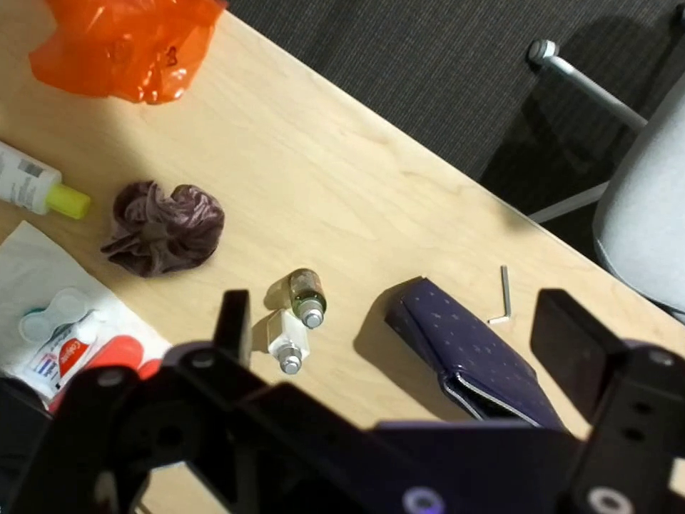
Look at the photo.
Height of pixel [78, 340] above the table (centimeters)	2
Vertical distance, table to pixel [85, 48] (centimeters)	4
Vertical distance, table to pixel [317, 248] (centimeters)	0
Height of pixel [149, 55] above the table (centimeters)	2
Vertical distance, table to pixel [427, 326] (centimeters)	7
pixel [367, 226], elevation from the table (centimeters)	0
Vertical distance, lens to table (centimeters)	45
